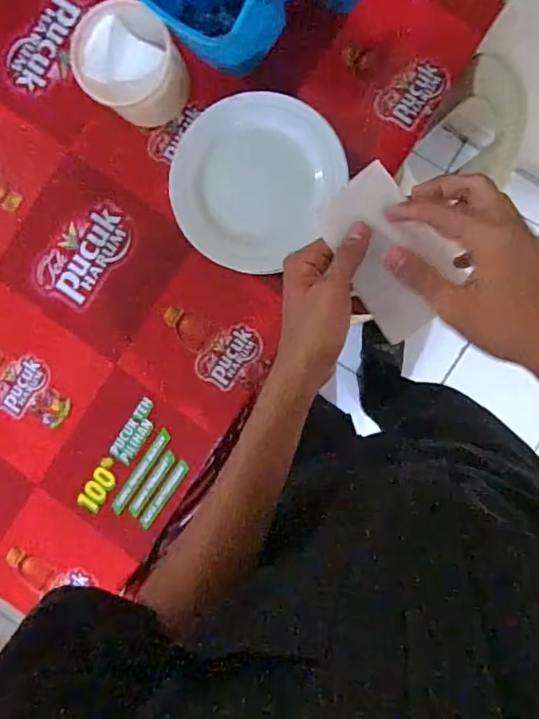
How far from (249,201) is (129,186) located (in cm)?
20.1

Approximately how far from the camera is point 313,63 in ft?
2.325

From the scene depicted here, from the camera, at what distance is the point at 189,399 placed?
0.773 m

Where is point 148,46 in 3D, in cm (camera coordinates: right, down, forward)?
(-16.2, -42.0, 69.2)

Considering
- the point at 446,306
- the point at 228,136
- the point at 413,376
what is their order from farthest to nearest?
the point at 413,376
the point at 228,136
the point at 446,306

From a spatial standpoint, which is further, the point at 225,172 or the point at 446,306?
the point at 225,172

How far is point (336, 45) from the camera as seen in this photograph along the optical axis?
70.4cm

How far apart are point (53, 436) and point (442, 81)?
758 mm

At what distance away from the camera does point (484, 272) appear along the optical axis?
0.331 metres

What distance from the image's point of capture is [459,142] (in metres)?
0.644

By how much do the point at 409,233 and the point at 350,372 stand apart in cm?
111.7

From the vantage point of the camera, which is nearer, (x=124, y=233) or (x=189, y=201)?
(x=189, y=201)

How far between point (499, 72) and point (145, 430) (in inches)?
26.45

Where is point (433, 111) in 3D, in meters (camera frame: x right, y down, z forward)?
(0.221, -0.335, 0.687)

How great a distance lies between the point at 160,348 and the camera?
77.4cm

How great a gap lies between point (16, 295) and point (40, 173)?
0.613 ft

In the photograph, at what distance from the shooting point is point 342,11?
2.293ft

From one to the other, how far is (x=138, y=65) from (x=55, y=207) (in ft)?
0.802

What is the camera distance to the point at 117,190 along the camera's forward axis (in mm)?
769

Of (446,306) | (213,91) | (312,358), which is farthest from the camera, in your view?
(213,91)

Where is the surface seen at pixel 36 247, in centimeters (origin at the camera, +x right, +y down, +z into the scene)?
(-35.1, -17.0, 80.5)

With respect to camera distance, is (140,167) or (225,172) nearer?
(225,172)

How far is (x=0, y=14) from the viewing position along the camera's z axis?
827 millimetres
